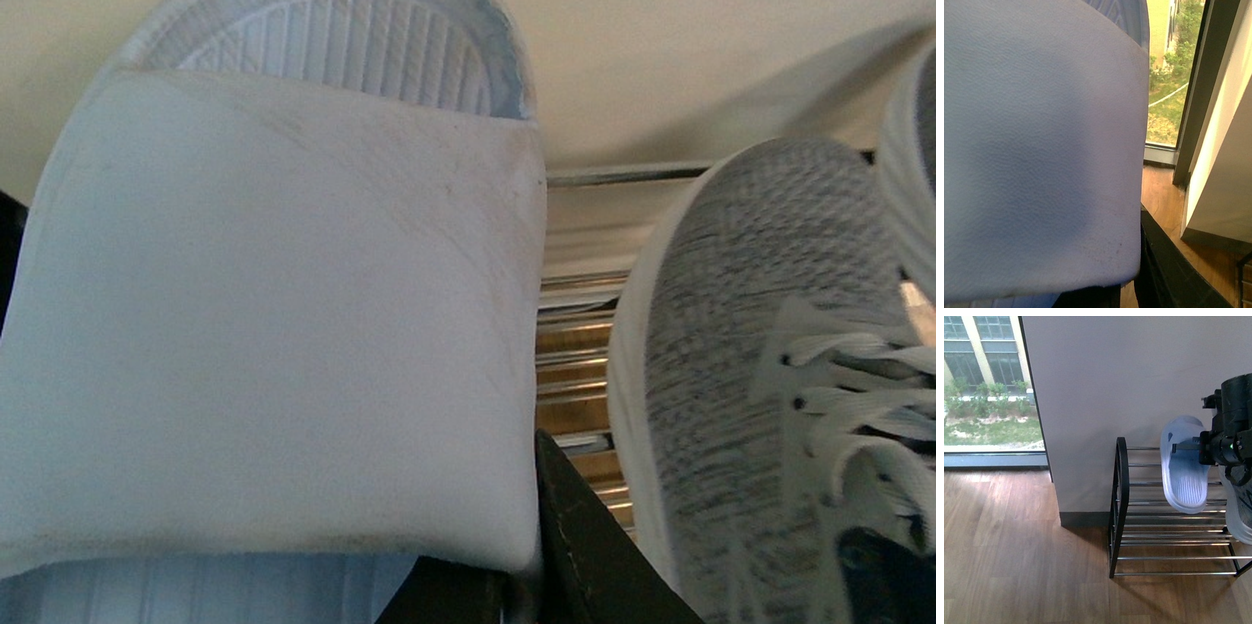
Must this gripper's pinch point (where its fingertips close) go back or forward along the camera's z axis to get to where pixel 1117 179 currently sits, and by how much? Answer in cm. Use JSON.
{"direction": "back", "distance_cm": 3.0}

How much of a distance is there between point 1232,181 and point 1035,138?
0.60m

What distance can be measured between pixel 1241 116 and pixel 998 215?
477mm

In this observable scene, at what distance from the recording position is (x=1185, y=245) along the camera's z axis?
0.75 meters

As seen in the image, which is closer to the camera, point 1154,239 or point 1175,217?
point 1154,239

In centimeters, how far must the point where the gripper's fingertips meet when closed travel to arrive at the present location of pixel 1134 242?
3.1

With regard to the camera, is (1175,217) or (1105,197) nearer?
(1105,197)

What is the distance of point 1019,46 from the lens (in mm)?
61

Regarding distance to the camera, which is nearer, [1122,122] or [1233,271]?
[1122,122]

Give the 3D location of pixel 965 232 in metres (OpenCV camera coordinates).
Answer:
(-0.030, 0.018, 0.057)

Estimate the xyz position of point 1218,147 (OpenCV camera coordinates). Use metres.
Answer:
(0.248, -0.012, 0.523)

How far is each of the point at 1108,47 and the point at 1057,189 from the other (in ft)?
0.14

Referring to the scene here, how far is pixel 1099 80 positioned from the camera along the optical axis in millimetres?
69

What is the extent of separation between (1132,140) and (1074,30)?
3.4cm

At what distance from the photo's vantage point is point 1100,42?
71 mm

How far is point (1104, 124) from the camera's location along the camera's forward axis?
6.9 centimetres

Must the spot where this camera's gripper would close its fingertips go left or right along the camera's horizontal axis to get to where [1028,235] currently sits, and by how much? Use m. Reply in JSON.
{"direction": "left", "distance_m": 0.026}

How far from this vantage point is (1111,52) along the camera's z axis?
73mm

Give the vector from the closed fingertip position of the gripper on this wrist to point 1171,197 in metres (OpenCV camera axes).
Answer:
(0.239, 0.126, 0.759)

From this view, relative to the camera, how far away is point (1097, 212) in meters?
0.07

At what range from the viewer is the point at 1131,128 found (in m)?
0.08

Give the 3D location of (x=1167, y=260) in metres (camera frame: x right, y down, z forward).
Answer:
(0.018, 0.028, 0.067)

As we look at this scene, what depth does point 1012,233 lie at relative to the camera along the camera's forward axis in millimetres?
58

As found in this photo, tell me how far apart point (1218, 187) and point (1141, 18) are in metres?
0.60
